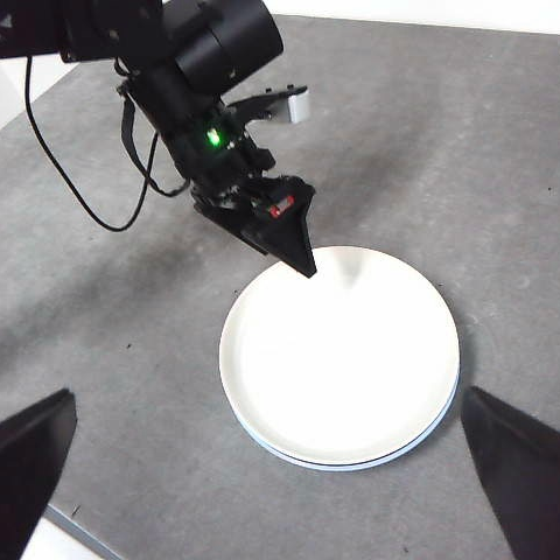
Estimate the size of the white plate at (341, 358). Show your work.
True size ≈ 20.2 cm
Opposite edges: (221, 358), (457, 358)
Size in pixels = 457 - 221 = 236 px
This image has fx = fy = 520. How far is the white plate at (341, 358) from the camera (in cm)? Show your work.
Depth = focal length × true size / size in pixels = 520 × 20.2 / 236 = 44.5 cm
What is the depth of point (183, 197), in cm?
65.5
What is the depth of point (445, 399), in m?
0.411
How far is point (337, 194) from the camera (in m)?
0.605
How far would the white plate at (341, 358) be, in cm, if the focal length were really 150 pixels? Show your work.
Depth = focal length × true size / size in pixels = 150 × 20.2 / 236 = 12.8 cm
